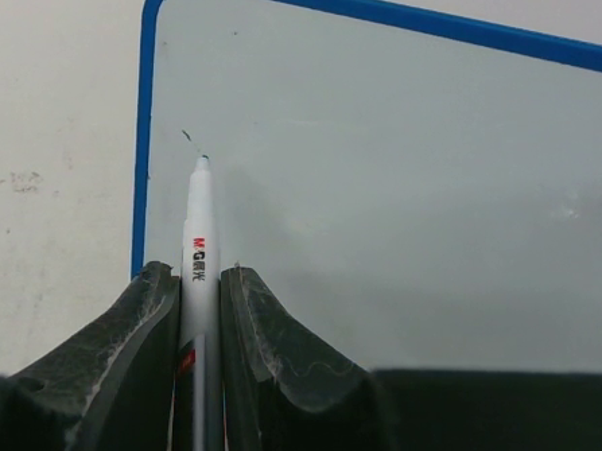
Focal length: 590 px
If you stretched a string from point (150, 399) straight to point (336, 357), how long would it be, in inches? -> 1.1 in.
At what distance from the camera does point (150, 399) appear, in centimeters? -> 7.9 cm.
